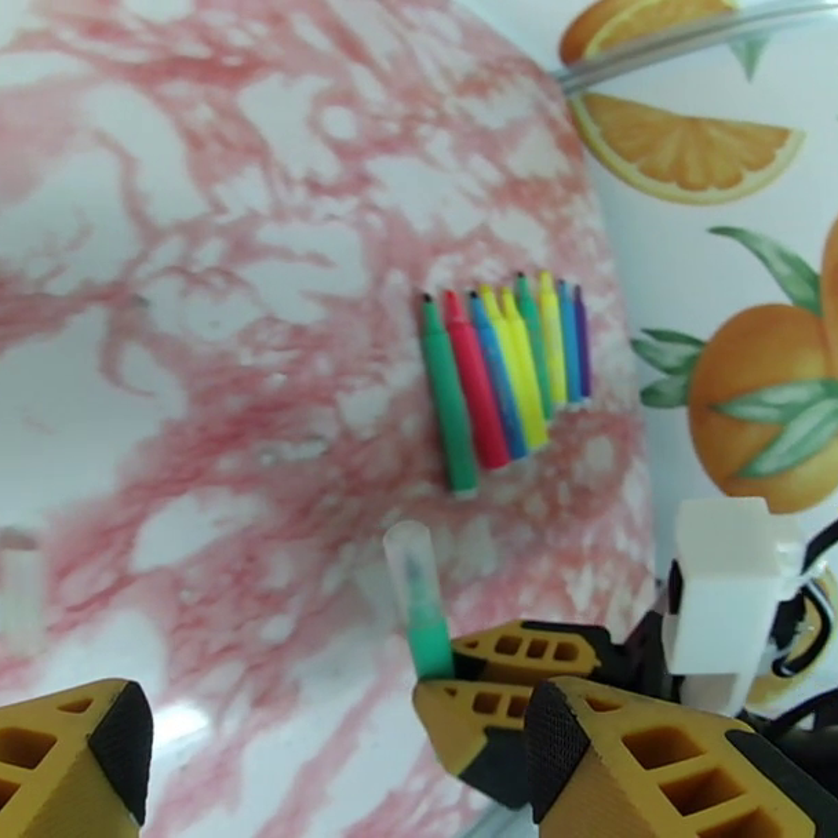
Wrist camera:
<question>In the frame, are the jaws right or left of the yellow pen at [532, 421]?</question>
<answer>Left</answer>
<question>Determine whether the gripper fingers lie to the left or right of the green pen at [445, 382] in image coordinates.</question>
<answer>Left</answer>
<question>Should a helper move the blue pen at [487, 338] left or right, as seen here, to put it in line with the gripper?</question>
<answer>Left</answer>
